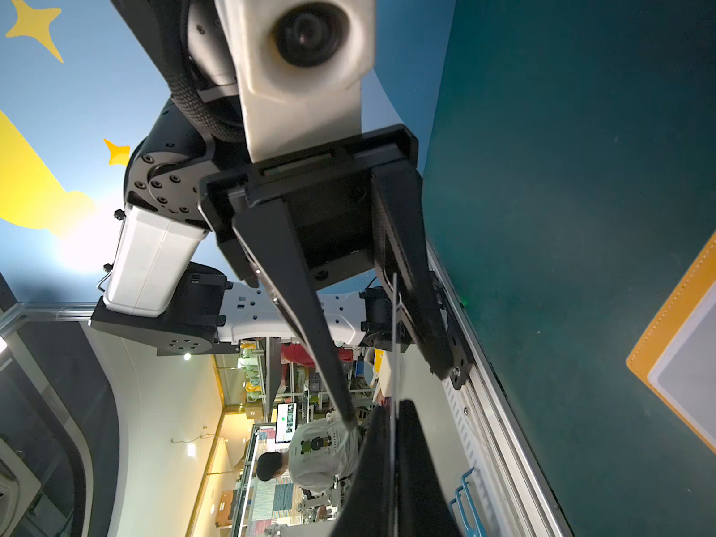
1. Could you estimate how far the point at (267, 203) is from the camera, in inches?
4
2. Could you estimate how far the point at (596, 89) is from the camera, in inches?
9
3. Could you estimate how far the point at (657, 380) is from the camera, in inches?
7
